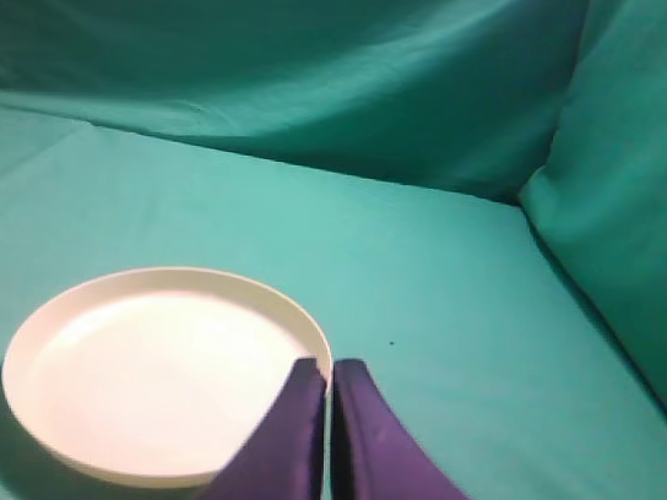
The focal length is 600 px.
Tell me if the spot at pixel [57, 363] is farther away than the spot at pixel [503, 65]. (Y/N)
N
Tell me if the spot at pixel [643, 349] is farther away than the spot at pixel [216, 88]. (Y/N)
N
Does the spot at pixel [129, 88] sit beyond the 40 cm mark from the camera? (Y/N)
Y
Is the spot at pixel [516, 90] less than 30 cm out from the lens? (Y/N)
N
